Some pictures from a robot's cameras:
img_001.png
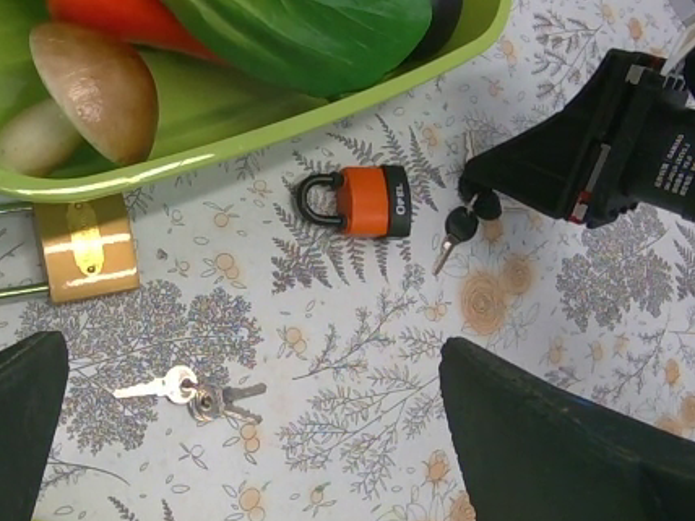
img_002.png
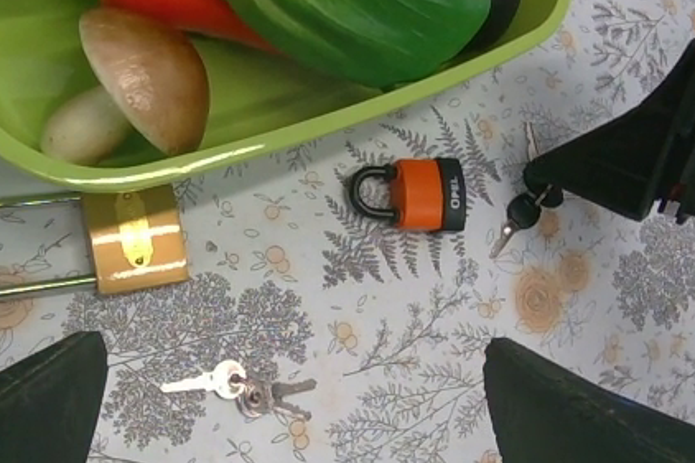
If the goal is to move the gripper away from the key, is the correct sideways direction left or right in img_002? right
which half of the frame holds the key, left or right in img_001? left
